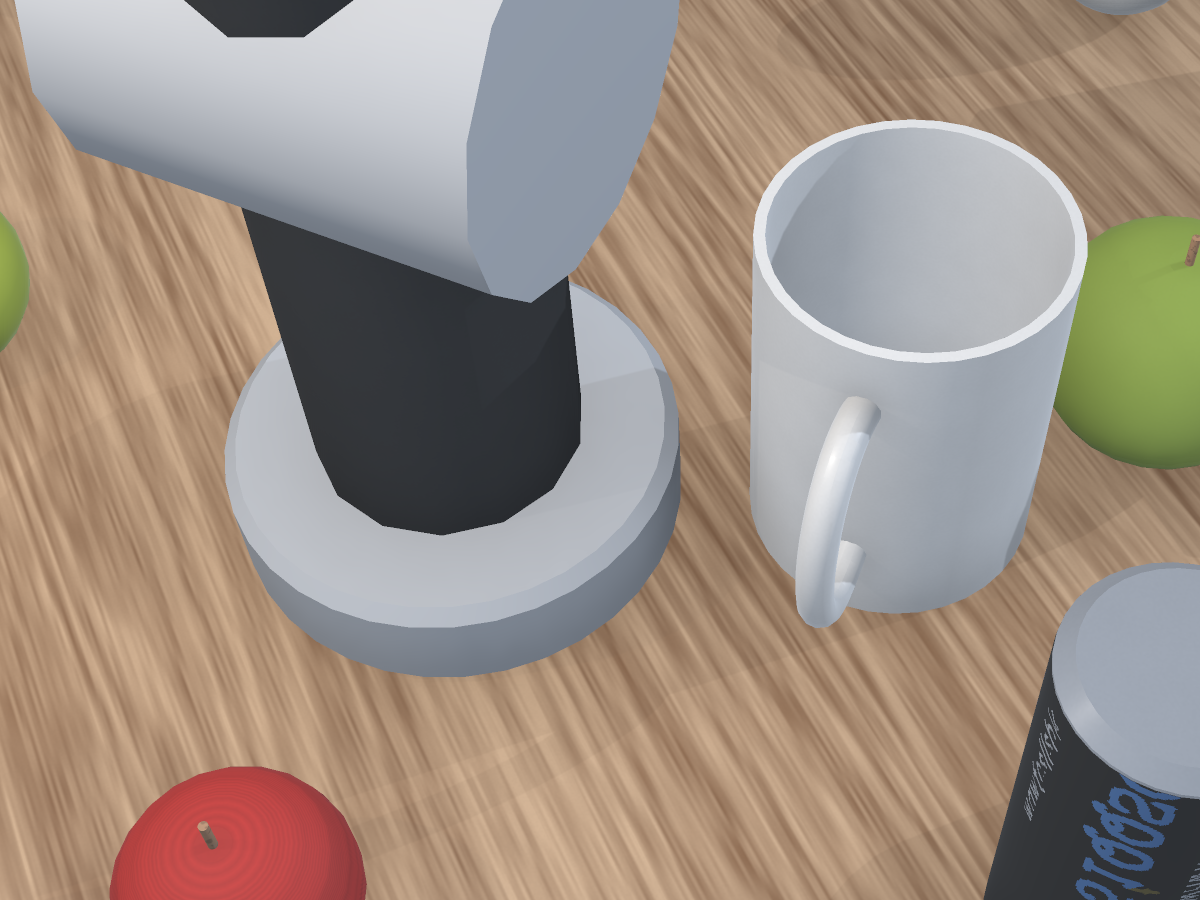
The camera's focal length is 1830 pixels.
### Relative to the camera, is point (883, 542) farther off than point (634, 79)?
yes

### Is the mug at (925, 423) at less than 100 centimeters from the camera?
yes

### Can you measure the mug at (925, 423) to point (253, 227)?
around 17.0 centimeters

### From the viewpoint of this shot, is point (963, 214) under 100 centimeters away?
yes

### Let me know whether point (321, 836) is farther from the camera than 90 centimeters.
no

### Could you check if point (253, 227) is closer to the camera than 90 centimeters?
yes

